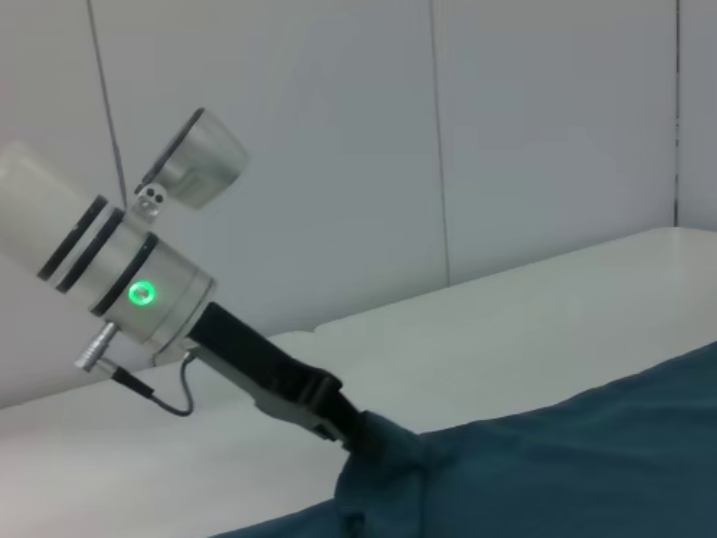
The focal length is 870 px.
Q: From the spot at pixel (385, 72), how far is the shirt located at (599, 507) (centimetres)? A rough figure will do.
A: About 53cm.
Q: Guess how far the shirt located at (599, 507) is from the lens. (Unit: centimetres) A rough figure will do.
A: I'd estimate 53cm.
Q: If you measured straight from the spot at pixel (195, 425) to the spot at pixel (432, 266) with a ruler, what would you get (centimetres)? A rough figure will do.
A: Roughly 39cm in a straight line.
Q: From where the camera stands, is the spot at pixel (228, 108) or the spot at pixel (432, 266) closer?
A: The spot at pixel (228, 108) is closest.
Q: Which one's further back, the spot at pixel (101, 298) or the spot at pixel (385, 72)?
A: The farther one is the spot at pixel (385, 72).
Q: As seen in the photo, which lies farther from the camera: the spot at pixel (39, 179) or the spot at pixel (347, 206)?
A: The spot at pixel (347, 206) is farther.
